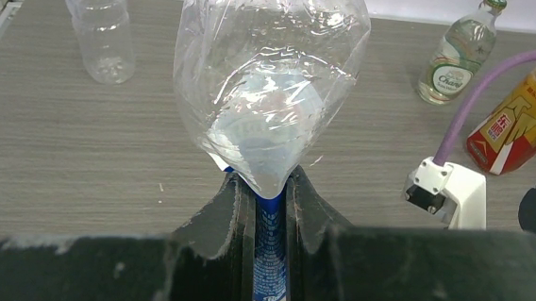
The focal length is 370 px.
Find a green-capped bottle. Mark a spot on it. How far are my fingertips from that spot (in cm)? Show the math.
Where the fingertips would meet: pixel (269, 174), depth ≈ 14.9 cm
Green-capped bottle: pixel (467, 43), depth ≈ 47.6 cm
Ahead = object depth - fingertip depth = 47.6 - 14.9 = 32.7 cm
Right of the fingertips ≈ 24.9 cm
Down from the fingertips ≈ -12.8 cm
Distance = sqrt(ahead^2 + right^2 + down^2) = sqrt(32.7^2 + 24.9^2 + (-12.8)^2) = 43.0 cm
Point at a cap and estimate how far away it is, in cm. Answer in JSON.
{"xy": [496, 1], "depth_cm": 44.4}
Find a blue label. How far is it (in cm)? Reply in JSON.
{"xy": [270, 232], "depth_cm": 12.0}
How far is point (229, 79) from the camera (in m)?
0.100
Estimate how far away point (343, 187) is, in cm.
44.0
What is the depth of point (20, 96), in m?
0.449
